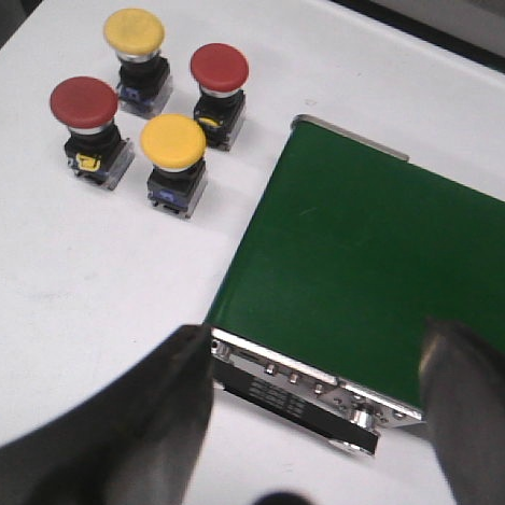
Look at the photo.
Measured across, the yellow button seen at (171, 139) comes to 37 mm.
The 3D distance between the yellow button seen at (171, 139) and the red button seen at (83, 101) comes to 56 mm.
